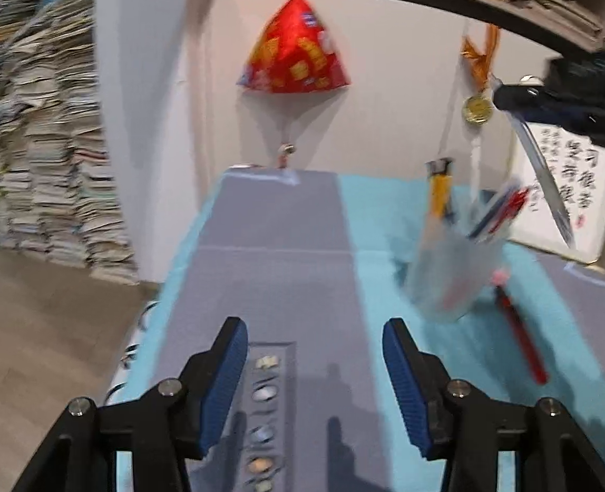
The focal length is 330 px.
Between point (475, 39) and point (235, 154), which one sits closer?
point (475, 39)

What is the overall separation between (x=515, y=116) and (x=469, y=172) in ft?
1.889

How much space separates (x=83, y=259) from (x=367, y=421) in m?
1.134

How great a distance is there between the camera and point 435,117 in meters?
0.608

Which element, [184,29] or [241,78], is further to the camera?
[241,78]

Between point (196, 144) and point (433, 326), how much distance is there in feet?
1.929

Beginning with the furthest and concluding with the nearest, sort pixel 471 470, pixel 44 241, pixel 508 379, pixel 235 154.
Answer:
pixel 44 241 → pixel 235 154 → pixel 508 379 → pixel 471 470

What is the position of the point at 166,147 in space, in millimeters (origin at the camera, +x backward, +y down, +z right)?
(-625, -209, -293)

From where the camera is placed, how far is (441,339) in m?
0.251

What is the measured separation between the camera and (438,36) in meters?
0.501

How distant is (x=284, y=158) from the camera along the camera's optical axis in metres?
0.579

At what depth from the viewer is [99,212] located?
842 millimetres

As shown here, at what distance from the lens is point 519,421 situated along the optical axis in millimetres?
60

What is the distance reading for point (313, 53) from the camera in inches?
17.72

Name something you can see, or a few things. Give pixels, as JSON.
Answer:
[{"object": "clear pen cup", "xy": [455, 263]}]

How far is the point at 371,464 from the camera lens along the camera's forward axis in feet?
0.549

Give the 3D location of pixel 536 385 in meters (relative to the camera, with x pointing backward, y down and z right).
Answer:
(-0.205, 0.121, 0.199)

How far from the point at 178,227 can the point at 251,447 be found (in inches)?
26.06
